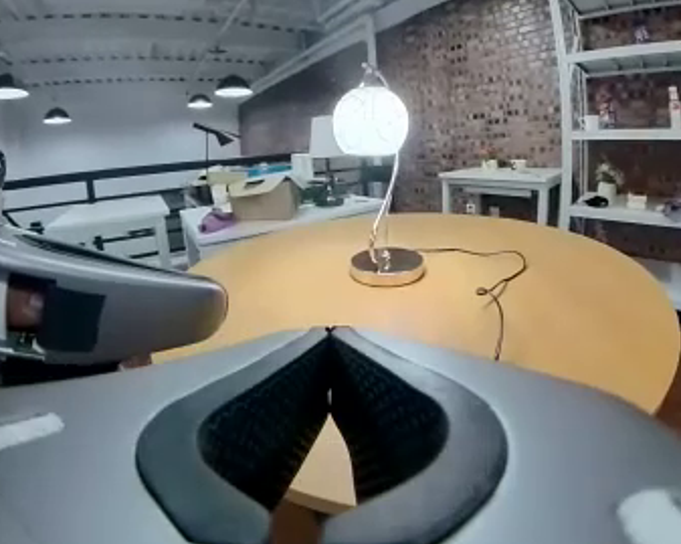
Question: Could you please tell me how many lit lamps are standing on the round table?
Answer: Just one

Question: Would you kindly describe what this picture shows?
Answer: A gripper is in front of a round wooden table with a lit lamp on it, in a room with a brick wall, white shelves and a cardboard box in the background.

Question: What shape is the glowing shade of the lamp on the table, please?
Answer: The glowing shade is round, like a globe.

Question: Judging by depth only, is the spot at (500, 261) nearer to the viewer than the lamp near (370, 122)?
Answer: no

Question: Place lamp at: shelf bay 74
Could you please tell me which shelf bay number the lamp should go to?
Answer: Shelf bay 74

